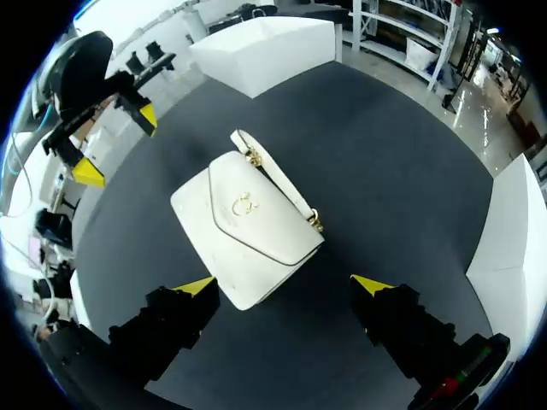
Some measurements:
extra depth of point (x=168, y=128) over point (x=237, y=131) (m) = 0.13
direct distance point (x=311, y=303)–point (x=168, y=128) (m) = 0.55
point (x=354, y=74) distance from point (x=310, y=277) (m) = 0.51
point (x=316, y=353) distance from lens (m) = 0.20
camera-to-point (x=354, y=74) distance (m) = 0.37
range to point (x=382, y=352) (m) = 0.18
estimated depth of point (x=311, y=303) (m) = 0.23
